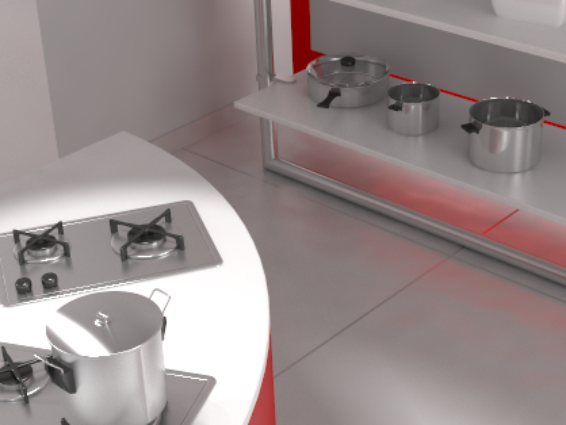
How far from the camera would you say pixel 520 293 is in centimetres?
394

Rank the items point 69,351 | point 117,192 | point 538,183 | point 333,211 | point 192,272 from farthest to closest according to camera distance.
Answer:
1. point 333,211
2. point 538,183
3. point 117,192
4. point 192,272
5. point 69,351

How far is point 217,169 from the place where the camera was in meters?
4.81

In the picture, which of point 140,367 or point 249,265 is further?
point 249,265

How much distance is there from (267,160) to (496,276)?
1136 millimetres

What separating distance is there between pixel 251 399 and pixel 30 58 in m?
2.52

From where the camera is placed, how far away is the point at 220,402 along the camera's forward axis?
2098 millimetres

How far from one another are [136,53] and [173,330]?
2.54 metres

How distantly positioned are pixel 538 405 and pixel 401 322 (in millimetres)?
562

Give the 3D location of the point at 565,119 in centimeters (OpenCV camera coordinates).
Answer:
(97, -32, 410)

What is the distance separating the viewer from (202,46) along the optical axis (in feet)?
16.1

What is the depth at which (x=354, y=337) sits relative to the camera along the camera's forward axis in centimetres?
376

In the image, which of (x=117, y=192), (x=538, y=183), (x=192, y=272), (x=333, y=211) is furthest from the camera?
(x=333, y=211)

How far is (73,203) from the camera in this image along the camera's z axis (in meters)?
2.76

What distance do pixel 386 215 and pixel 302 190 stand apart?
39 cm

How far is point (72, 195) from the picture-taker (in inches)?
110

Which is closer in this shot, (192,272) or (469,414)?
(192,272)

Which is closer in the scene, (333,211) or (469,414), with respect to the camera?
(469,414)

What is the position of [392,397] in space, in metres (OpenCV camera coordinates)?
(0.32, 0.54, 3.50)

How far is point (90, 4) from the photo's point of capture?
4422mm

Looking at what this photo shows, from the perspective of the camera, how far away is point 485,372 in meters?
3.58

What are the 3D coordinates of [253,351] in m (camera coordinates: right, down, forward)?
(-0.05, 0.26, 2.23)

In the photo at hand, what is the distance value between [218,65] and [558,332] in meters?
1.98
